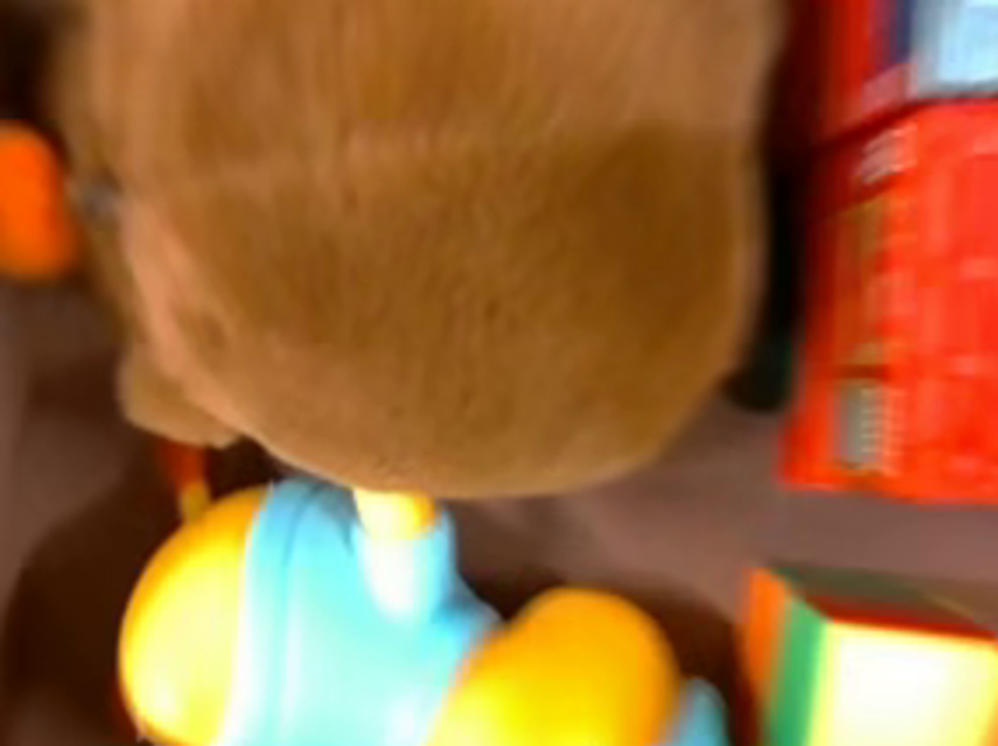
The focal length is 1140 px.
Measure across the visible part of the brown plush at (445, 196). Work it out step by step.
True size ~ 8.3 cm
Edge pixels: (89, 196), (758, 196)
Apparent size = 758 - 89 = 669 px
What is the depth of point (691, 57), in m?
0.126
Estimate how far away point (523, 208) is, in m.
0.125
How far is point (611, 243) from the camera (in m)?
0.126
